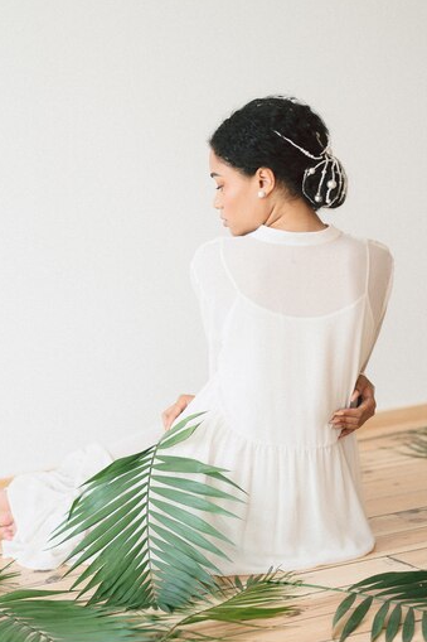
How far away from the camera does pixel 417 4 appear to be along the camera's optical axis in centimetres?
422

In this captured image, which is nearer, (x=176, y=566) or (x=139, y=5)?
(x=176, y=566)

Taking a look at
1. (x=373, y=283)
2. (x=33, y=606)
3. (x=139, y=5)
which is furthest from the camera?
(x=139, y=5)

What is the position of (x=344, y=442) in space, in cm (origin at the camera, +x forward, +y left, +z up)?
(282, -33, -31)

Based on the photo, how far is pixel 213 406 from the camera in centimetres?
266

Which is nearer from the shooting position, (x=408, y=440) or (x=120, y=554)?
(x=120, y=554)

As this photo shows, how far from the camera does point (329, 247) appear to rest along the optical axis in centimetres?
263

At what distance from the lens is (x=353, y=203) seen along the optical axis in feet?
13.8

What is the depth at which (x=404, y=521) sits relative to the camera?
10.4ft

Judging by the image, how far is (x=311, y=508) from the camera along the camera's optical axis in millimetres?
2715

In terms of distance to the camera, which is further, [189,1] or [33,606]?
[189,1]

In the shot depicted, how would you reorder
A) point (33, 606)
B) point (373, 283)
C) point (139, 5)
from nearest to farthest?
point (33, 606), point (373, 283), point (139, 5)

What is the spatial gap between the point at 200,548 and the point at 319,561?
34 centimetres

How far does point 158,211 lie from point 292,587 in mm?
1604

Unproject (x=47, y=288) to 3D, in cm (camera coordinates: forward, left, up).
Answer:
(365, 55, 11)

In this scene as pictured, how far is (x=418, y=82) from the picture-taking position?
14.0 ft

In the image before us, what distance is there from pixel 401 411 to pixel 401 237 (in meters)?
0.69

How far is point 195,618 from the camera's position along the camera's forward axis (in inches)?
89.5

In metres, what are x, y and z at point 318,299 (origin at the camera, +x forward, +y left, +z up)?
(2.60, -0.25, 0.05)

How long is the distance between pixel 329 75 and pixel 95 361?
137cm

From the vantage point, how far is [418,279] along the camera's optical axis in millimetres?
4386

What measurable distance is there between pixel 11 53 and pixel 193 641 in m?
2.04

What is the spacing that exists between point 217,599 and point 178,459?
336 millimetres
